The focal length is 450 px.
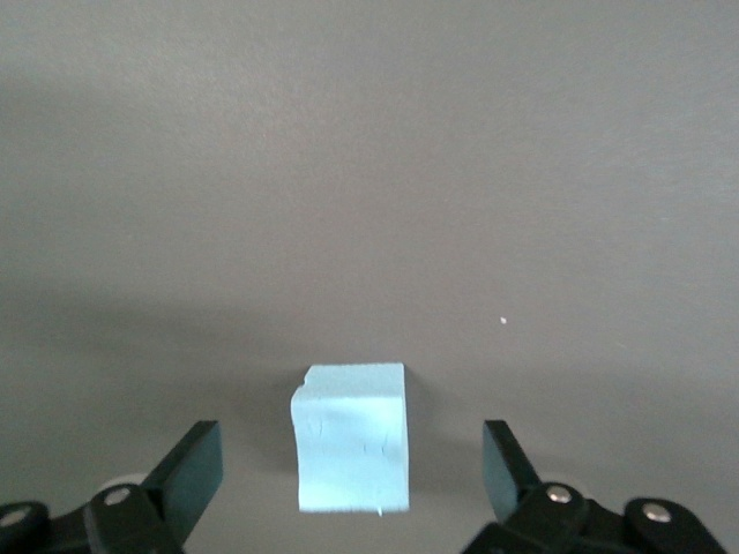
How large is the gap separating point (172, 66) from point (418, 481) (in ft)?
1.013

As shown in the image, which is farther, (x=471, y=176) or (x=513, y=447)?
(x=471, y=176)

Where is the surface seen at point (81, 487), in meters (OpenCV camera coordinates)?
(-0.203, 0.146, 0.309)

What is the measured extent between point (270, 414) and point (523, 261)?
0.192 metres

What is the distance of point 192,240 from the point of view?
285mm

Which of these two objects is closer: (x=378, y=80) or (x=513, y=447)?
(x=513, y=447)

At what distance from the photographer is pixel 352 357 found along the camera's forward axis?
0.949 ft

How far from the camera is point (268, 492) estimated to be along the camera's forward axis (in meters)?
0.303

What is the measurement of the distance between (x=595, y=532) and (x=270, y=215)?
9.26 inches

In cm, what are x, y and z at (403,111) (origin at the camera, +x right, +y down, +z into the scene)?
(1.9, -10.1, 27.0)

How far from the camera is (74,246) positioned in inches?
11.35

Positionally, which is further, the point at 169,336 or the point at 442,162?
the point at 169,336

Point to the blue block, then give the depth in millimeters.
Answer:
[352,439], 232 millimeters

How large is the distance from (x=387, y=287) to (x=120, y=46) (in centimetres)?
22.2

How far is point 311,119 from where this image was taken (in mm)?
272

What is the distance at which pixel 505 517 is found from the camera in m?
0.122

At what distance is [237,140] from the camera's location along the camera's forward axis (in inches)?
10.85

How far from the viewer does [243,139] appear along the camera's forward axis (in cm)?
27.5
